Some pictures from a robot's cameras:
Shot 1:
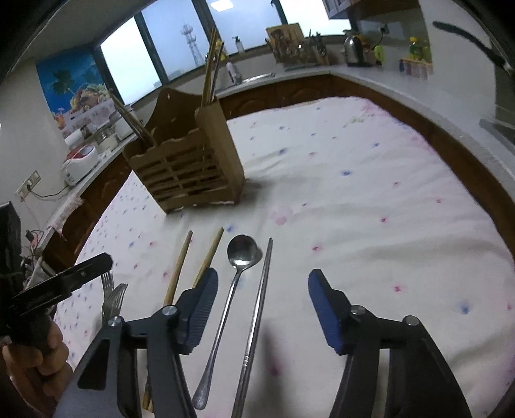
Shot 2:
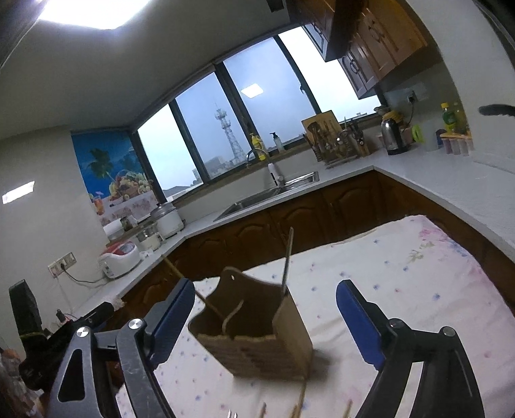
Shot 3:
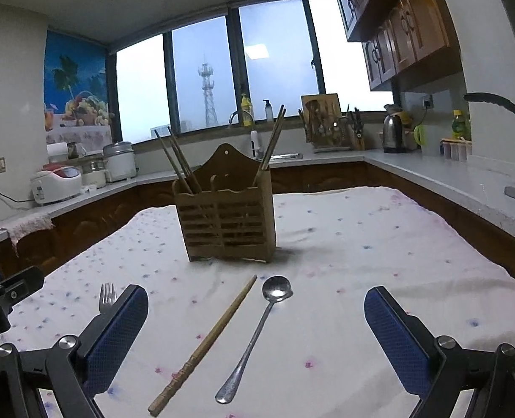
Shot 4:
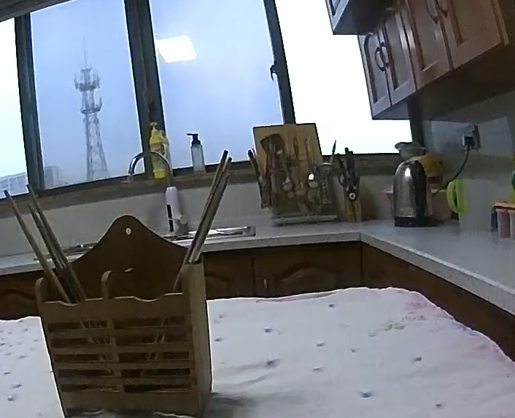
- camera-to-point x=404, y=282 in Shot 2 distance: 298 millimetres
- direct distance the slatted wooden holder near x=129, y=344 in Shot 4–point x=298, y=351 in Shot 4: 233 millimetres
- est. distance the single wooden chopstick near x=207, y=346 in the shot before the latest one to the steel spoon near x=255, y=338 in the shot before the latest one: 48 millimetres
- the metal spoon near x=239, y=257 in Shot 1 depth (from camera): 198 millimetres
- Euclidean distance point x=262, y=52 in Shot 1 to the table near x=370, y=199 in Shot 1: 1734 millimetres
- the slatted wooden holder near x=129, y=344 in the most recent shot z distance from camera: 368 millimetres
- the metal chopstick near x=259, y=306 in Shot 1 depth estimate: 164 millimetres
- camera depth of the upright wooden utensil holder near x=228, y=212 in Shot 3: 393 millimetres
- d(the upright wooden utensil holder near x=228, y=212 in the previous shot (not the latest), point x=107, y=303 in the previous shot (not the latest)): 225 millimetres
